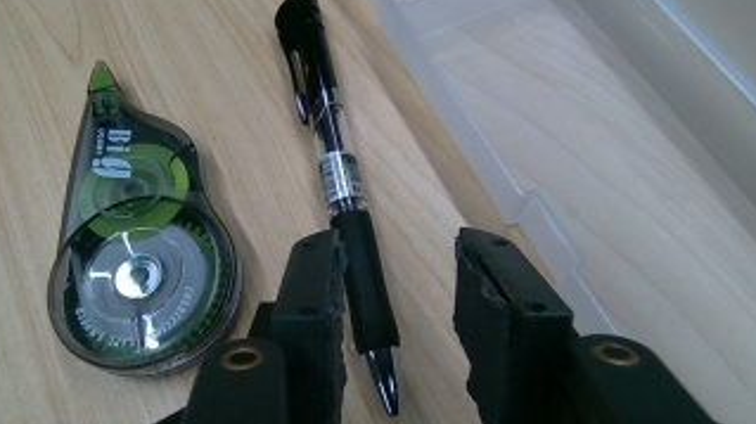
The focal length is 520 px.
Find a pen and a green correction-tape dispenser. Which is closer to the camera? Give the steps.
Pen: pixel (297, 20), depth ≈ 17.2 cm
Green correction-tape dispenser: pixel (143, 287), depth ≈ 13.2 cm
Depths: 13.2 < 17.2
Closer: green correction-tape dispenser
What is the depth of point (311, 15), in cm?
17.2
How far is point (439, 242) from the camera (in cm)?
14.9
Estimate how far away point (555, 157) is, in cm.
15.8
